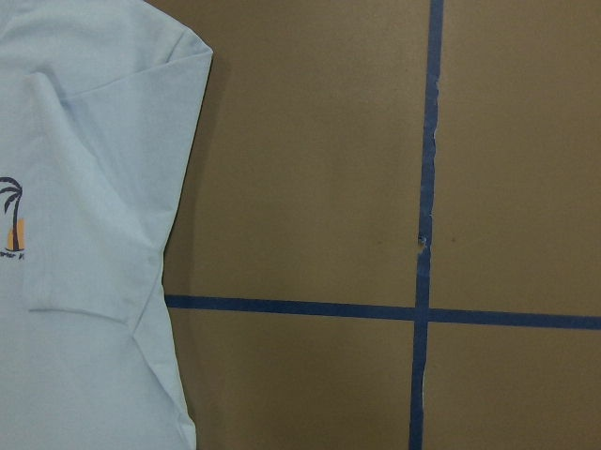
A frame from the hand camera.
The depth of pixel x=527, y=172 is 324 millimetres.
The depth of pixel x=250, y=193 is 333 millimetres.
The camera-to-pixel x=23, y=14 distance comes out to 345 millimetres.
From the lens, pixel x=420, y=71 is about 329 millimetres away.
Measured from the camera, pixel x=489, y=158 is 325 millimetres away.
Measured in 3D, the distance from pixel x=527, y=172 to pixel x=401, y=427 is 212 millimetres.
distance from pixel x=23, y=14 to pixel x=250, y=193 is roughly 234 millimetres
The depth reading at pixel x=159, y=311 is 329 millimetres.
